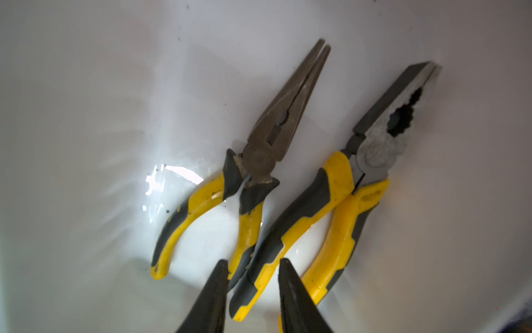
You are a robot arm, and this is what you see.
In the image seen by the wrist camera, must the arm shift upward or downward to aim at the yellow-handled pliers @ (276,126)? Answer in a sentence. Answer: It's up.
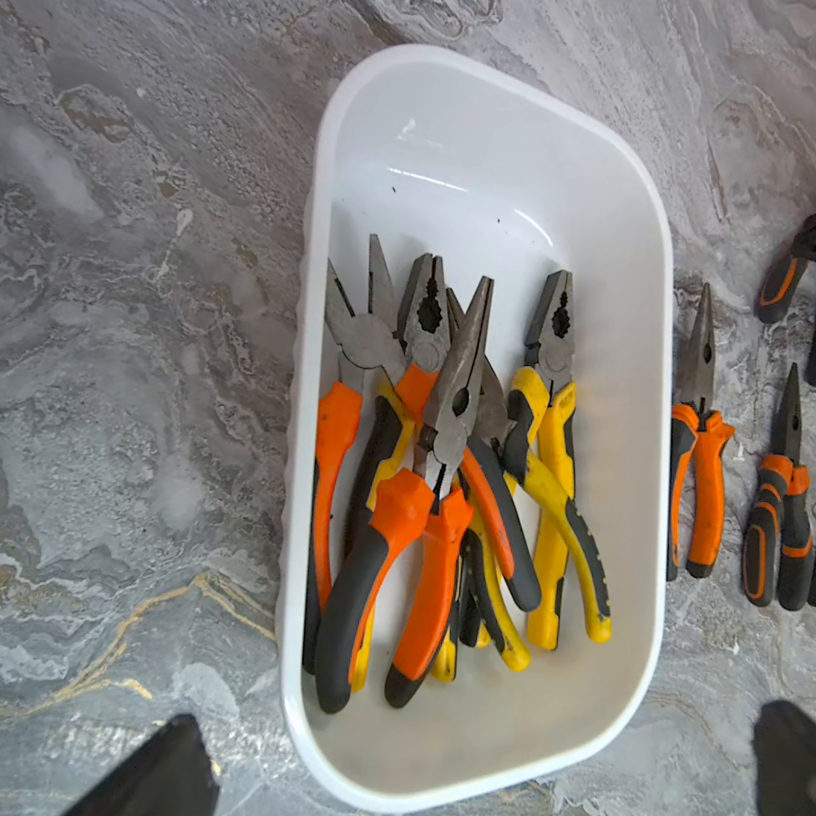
In the image seen by the wrist camera, must the arm shift upward or downward to aim at the white storage box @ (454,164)? Answer in a sentence. Answer: It's up.
